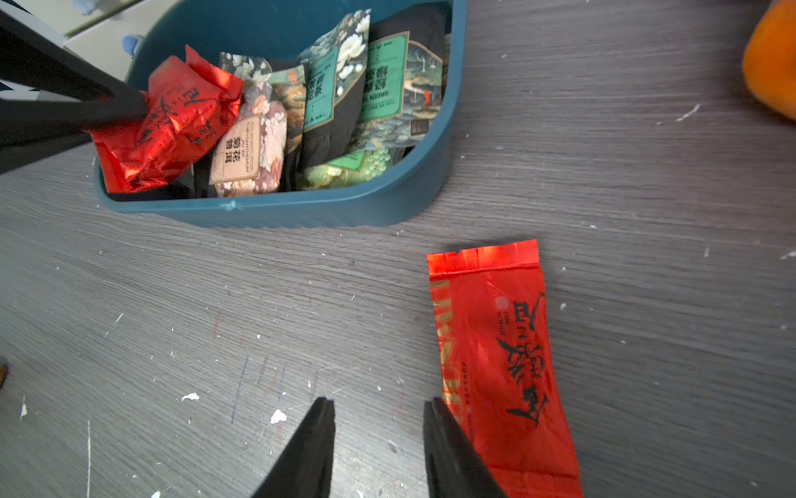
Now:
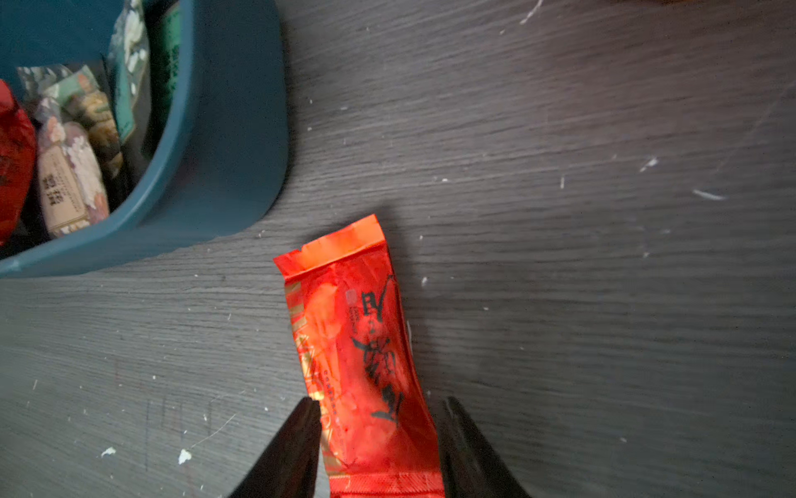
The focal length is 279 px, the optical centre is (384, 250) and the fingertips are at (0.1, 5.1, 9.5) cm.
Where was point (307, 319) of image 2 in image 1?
[453, 313]
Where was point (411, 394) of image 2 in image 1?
[551, 400]
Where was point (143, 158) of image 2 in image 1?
[330, 145]
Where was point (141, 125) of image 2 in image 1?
[343, 120]
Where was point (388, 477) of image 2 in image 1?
[518, 472]
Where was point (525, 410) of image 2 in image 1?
[657, 439]
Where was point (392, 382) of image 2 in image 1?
[536, 385]
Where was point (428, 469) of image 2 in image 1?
[561, 474]
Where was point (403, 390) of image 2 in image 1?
[546, 395]
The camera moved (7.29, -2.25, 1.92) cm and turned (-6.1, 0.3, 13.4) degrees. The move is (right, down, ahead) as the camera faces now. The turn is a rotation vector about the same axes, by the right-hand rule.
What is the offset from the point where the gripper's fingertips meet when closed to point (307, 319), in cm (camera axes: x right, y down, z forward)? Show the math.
In image 1: (453, 313)
Lens distortion: small
Corrected for the turn = (453, 313) rotated by (6.1, -0.3, -13.4) degrees = (460, 265)
Disparity in x = 460 - 307 = 153 px
Pixels from centre = 460 - 384 = 76 px
Depth = (focal length * move right - pixels from centre * move ahead) / disparity = (279 * 7.29 - 76 * 1.92) / 153 = (2033.91 - 145.92) / 153 = 1887.99 / 153 = 12.3 cm
Right of the camera ≈ -3.4 cm
Down from the camera ≈ 2.8 cm
Offset = (right, down, depth) - fingertips = (-3.4, 2.8, 12.3) - (0.1, 5.1, 9.5) = (-3.5, -2.3, 2.8) cm
If I closed now, would that point be between the fingertips? no
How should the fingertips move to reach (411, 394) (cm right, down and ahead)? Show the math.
In image 1: (551, 400)
Lens distortion: small
Corrected for the turn = (551, 400) rotated by (6.1, -0.3, -13.4) degrees = (568, 324)
Disparity in x = 568 - 411 = 157 px
Pixels from centre = 568 - 384 = 184 px
Depth = (focal length * move right - pixels from centre * move ahead) / disparity = (279 * 7.29 - 184 * 1.92) / 157 = (2033.91 - 353.28) / 157 = 1680.63 / 157 = 10.7 cm
Right of the camera ≈ 1.0 cm
Down from the camera ≈ 5.1 cm
Offset = (right, down, depth) - fingertips = (1.0, 5.1, 10.7) - (0.1, 5.1, 9.5) = (0.9, 0.0, 1.2) cm
If I closed now, would that point be between the fingertips? maybe
